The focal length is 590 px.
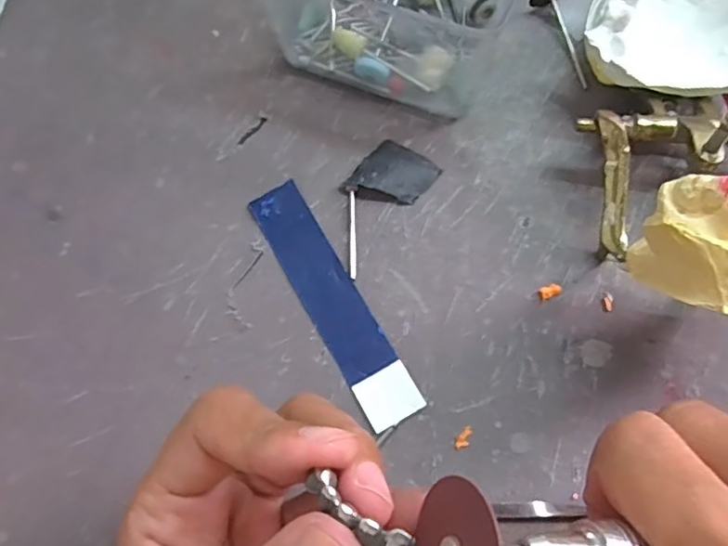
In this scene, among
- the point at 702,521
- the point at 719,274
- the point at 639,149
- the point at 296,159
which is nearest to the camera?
the point at 702,521

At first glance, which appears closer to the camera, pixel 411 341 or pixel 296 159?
pixel 411 341

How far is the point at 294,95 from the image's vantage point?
0.836ft

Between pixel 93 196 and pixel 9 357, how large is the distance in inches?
2.79

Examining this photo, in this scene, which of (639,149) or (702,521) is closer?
(702,521)

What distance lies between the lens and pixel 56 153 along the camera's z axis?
0.249 metres

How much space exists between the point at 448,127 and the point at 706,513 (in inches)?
6.86

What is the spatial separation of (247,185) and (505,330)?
0.118 metres

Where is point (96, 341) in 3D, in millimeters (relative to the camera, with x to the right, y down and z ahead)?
(-102, 26, 225)

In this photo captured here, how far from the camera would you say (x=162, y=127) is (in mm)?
252

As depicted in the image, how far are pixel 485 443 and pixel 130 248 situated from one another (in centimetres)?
15.5

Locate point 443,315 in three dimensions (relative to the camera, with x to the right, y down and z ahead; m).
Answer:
(0.030, 0.016, 0.223)

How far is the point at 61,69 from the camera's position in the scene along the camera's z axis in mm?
261

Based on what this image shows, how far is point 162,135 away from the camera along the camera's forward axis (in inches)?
9.88

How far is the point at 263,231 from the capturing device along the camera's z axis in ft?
0.771

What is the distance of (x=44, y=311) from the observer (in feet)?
0.752

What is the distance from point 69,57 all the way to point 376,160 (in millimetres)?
148

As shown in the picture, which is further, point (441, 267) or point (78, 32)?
point (78, 32)

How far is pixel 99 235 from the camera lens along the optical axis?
0.239 meters

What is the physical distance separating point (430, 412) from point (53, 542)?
0.139m

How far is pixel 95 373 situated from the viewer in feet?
0.724

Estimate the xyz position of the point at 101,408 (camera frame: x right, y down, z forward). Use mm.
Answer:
(-97, 50, 217)

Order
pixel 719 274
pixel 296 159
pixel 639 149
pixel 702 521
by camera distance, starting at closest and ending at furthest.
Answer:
1. pixel 702 521
2. pixel 719 274
3. pixel 639 149
4. pixel 296 159
